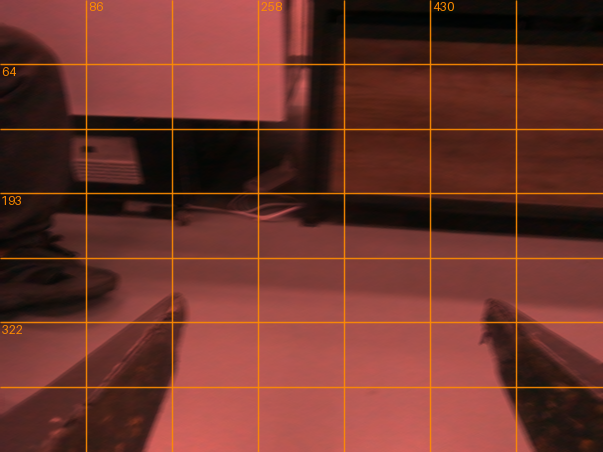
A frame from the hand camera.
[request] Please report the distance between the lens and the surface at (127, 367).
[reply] 2.8 inches
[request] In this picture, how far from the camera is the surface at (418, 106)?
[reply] 38.2 inches
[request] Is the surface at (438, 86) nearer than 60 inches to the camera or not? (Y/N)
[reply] Y
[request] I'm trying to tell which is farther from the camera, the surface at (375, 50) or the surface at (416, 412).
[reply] the surface at (375, 50)
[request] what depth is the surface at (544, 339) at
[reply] 3.1 inches
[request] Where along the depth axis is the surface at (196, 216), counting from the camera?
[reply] 46.4 inches
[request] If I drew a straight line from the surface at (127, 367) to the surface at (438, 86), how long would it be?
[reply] 40.4 inches
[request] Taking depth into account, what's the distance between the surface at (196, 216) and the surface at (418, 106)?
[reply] 28.4 inches
